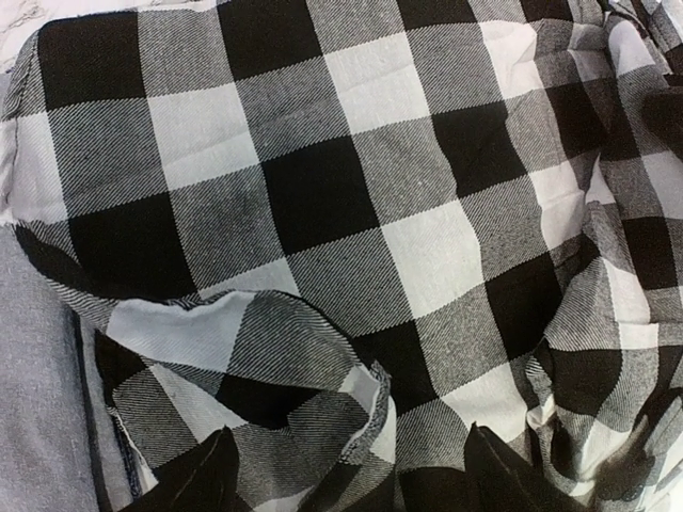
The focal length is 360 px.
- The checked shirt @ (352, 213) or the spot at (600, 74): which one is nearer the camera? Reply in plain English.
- Checking the checked shirt @ (352, 213) against the spot at (600, 74), the one with less depth is the checked shirt @ (352, 213).
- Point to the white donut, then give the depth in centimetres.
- This image doesn't seem to have a white donut in it.
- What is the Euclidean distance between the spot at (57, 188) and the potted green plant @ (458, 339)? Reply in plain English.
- I'd need a view that shows the potted green plant, and this one doesn't.
